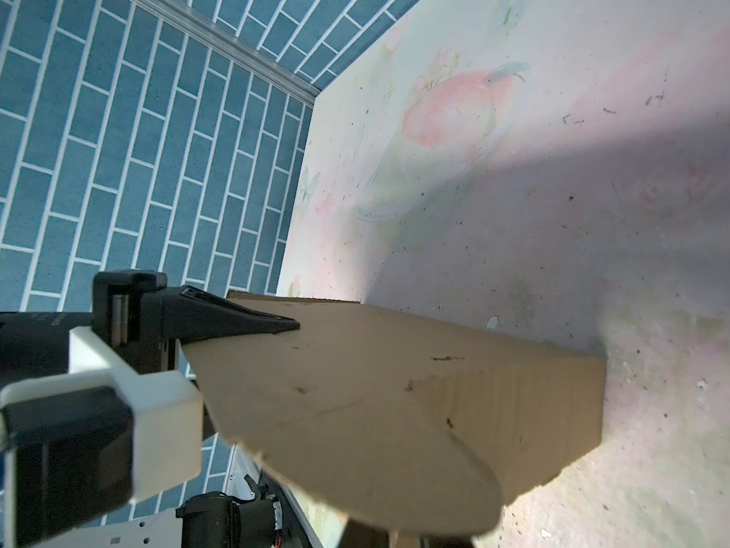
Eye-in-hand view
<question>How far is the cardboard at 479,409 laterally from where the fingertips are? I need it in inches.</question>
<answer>Right: 1.3 inches.</answer>
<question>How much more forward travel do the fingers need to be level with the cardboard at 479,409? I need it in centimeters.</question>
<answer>2.6 centimeters.</answer>
